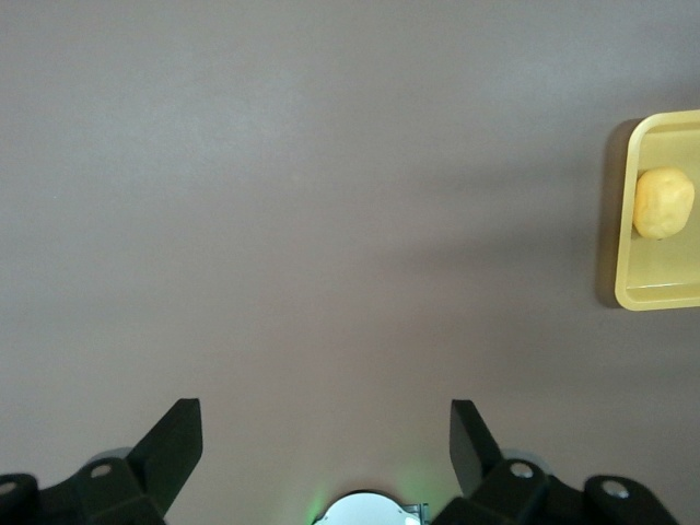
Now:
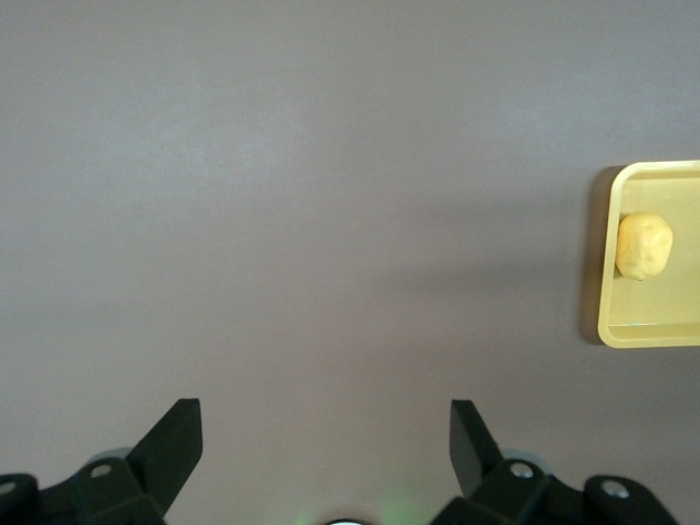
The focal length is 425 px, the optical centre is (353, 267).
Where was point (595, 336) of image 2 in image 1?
[612, 299]
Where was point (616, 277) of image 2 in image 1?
[634, 237]
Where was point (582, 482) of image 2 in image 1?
on the gripper
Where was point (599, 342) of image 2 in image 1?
[617, 306]
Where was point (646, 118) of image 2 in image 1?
[667, 65]
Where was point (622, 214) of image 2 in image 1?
[640, 171]
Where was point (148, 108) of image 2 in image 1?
[138, 82]
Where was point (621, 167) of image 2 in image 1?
[639, 121]
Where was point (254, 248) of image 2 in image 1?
[257, 224]
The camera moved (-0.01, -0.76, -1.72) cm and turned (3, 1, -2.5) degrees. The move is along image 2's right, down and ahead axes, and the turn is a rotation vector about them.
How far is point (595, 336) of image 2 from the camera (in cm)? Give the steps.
Match in image 1: (612, 299)
Lens distortion: small
Without the rotation = (612, 299) rotated by (-3, -1, 2.5) degrees = (601, 332)
Disparity in x = 601 - 595 = 6 px, too small to triangulate
Depth by eye ≈ 62.7 cm
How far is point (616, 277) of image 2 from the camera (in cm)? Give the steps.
Match in image 1: (634, 237)
Lens distortion: small
Without the rotation = (634, 237) rotated by (-3, -1, 2.5) degrees = (624, 271)
Disparity in x = 624 - 616 = 8 px, too small to triangulate
Depth by eye ≈ 61.0 cm
